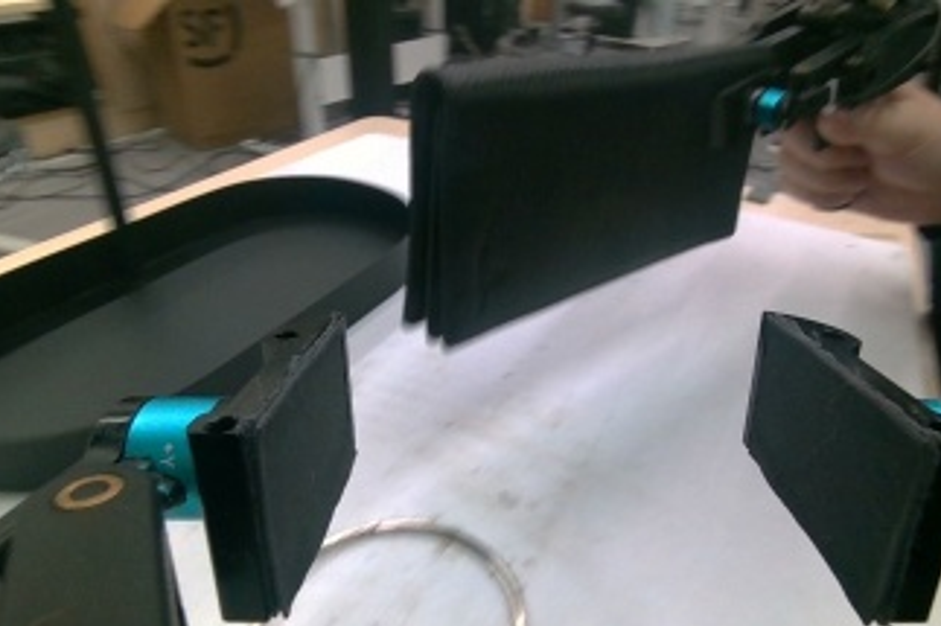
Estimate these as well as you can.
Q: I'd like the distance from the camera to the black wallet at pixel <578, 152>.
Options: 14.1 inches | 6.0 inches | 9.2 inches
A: 9.2 inches
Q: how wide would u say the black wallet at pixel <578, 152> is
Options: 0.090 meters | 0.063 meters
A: 0.090 meters
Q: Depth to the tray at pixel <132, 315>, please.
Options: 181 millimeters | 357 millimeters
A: 357 millimeters
